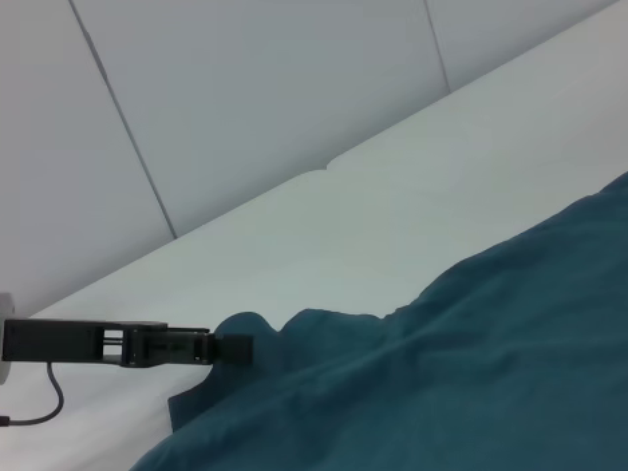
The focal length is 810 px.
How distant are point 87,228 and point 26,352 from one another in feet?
1.206

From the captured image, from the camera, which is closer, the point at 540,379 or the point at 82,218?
the point at 540,379

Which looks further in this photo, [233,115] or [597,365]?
[233,115]

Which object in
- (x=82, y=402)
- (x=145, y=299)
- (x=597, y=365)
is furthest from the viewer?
(x=145, y=299)

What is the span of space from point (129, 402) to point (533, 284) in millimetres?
292

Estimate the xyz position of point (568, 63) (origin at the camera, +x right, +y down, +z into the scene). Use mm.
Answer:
(285, -193, 924)

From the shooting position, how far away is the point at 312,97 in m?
0.920

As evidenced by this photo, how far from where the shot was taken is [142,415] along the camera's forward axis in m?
0.558

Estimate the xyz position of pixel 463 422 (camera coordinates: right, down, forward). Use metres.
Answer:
(0.077, 0.096, 0.425)

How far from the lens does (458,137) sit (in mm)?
837

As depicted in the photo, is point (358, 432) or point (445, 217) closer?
point (358, 432)

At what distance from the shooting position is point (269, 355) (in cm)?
54.3

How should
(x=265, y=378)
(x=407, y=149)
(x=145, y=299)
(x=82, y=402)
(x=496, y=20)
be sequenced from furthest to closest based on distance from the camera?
(x=496, y=20)
(x=407, y=149)
(x=145, y=299)
(x=82, y=402)
(x=265, y=378)

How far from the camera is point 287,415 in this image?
1.522 feet

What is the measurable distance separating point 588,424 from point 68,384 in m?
0.403

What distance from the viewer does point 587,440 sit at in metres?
0.391

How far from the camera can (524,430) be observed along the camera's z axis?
410mm

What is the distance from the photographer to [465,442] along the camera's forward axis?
0.412 meters

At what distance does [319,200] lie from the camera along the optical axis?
0.812m

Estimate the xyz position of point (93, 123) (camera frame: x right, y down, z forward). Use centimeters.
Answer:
(-22.3, -11.3, 81.2)

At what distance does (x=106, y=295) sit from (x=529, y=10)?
63.2cm

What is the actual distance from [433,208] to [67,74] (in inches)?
14.98

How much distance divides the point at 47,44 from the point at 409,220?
387 mm
